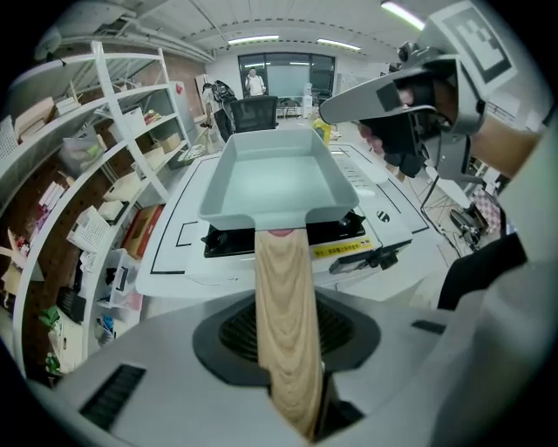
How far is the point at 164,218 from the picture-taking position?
0.318 metres

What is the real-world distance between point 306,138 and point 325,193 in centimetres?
10.6

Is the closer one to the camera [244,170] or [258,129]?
[244,170]

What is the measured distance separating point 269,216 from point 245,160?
0.134m

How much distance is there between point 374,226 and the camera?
0.169 metres

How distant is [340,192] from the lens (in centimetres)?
13.6

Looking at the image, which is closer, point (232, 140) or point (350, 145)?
point (232, 140)

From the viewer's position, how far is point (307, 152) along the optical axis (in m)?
0.192

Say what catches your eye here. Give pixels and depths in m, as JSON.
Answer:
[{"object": "wooden handle", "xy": [281, 287], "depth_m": 0.082}]

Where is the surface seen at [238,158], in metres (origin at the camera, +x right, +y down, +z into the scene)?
(-0.068, -0.104, 0.193)

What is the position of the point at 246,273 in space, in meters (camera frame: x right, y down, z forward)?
(-0.044, 0.063, 0.155)

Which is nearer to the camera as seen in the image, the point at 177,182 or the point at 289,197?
the point at 289,197

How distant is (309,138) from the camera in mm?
186

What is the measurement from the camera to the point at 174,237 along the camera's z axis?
0.277 meters

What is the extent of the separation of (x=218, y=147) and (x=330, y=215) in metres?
3.548

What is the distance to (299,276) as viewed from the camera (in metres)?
0.085

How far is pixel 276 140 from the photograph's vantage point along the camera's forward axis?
0.187m

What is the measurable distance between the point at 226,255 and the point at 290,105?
6.190m
